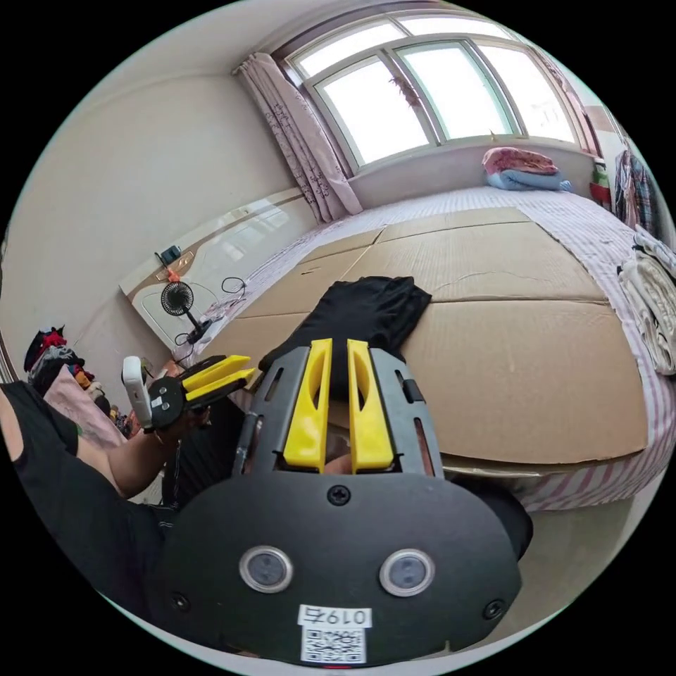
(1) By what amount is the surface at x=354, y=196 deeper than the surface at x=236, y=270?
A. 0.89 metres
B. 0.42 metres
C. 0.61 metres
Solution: B
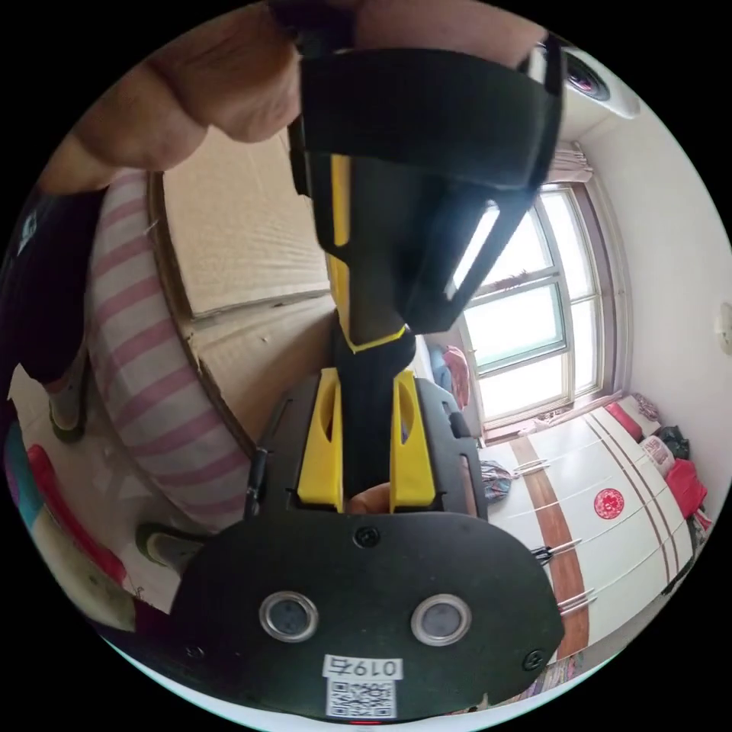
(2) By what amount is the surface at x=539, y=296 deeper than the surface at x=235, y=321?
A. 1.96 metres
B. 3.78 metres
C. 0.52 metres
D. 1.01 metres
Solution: A
